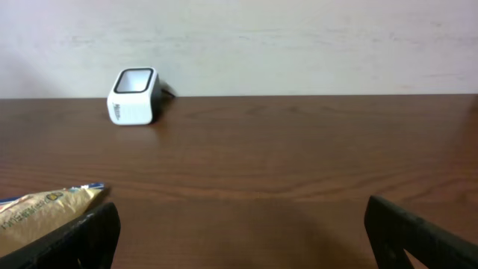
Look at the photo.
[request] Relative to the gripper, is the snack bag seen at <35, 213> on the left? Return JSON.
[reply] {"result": true}
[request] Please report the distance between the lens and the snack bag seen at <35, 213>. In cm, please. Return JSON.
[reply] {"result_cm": 25.3}
